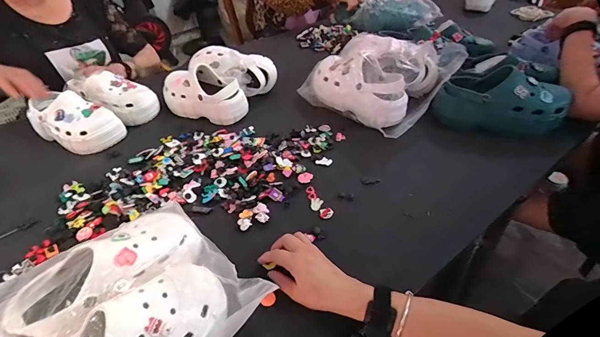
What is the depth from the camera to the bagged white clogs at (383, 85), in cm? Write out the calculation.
Opposite edges: (297, 92), (467, 53)
Actual size across the line of sight ≈ 44.2 cm
Apparent size = √((467 − 297)² + (92 − 53)²) = 174 px
Focal length ≈ 340 px
Depth = focal length × actual size / apparent size = 340 × 44.2 / 174 = 86.4 cm
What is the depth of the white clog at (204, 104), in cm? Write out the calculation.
Opposite edges: (163, 85), (249, 104)
Actual size across the line of sight ≈ 22.4 cm
Apparent size = √((249 − 163)² + (104 − 85)²) = 88 px
Depth = focal length × actual size / apparent size = 340 × 22.4 / 88 = 86.5 cm
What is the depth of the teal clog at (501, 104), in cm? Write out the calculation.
Opposite edges: (437, 92), (569, 108)
Actual size across the line of sight ≈ 30.1 cm
Apparent size = √((569 − 437)² + (108 − 92)²) = 133 px
Depth = focal length × actual size / apparent size = 340 × 30.1 / 133 = 76.9 cm
